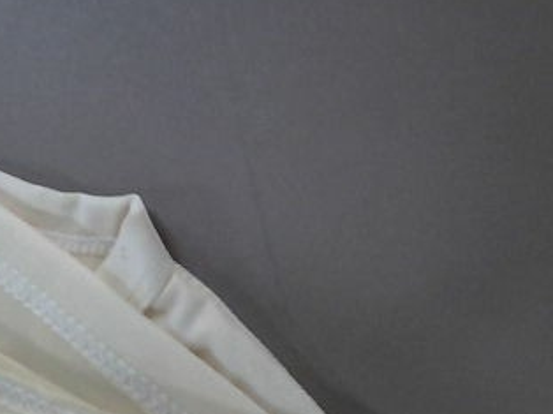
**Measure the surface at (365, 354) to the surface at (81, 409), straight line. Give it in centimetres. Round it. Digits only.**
8

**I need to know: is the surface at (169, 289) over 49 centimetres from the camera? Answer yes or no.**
No

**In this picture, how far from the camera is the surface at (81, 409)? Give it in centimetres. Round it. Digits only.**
22

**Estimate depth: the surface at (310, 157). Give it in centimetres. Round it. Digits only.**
22

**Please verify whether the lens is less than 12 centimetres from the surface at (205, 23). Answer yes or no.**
No

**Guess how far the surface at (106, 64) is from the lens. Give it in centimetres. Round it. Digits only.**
23

